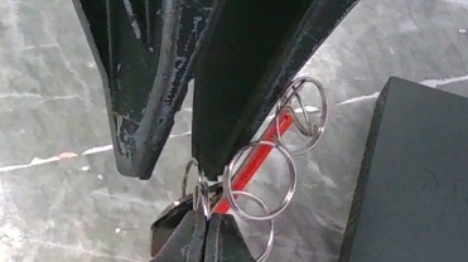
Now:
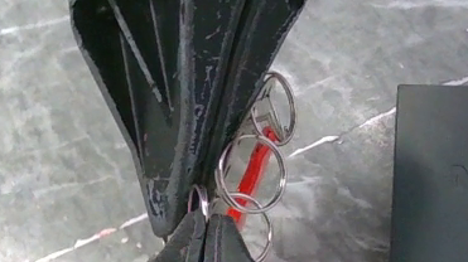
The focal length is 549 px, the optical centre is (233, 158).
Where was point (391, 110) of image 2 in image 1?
[373, 94]
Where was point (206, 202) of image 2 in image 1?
moved
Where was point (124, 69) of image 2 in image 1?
moved
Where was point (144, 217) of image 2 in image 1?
[109, 148]
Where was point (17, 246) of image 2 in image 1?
out of view
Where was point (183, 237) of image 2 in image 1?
on the gripper
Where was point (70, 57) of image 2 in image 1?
out of view
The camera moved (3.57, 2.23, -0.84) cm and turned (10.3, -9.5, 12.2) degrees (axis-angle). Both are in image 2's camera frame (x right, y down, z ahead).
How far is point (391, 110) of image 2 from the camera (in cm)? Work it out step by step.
Match in image 1: (373, 94)
Lens distortion: small
Without the rotation = (373, 94) rotated by (-10.3, 9.5, -12.2) degrees = (466, 152)
Parallax in x = 466 - 391 = 75 px
Pixels from centre = 466 - 233 = 233 px
Depth = (focal length · move right - pixels from centre · move ahead) / parallax = (549 · 3.57 - 233 · (-0.84)) / 75 = (1959.93 - (-195.72)) / 75 = 2155.65 / 75 = 28.7 cm
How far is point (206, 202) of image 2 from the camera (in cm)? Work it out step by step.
Match in image 1: it moved, so can't triangulate
Depth ≈ 16.1 cm
